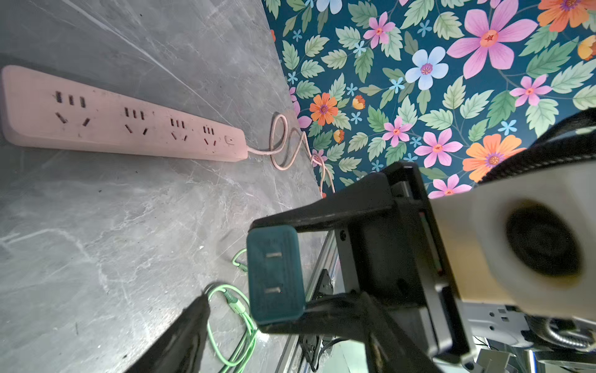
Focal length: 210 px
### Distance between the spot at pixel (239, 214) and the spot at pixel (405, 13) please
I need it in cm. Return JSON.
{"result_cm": 58.3}

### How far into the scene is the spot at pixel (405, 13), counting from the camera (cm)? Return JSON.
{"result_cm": 49.5}

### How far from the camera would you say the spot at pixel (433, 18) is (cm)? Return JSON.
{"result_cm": 48.0}

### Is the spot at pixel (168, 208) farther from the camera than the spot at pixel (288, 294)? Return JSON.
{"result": true}

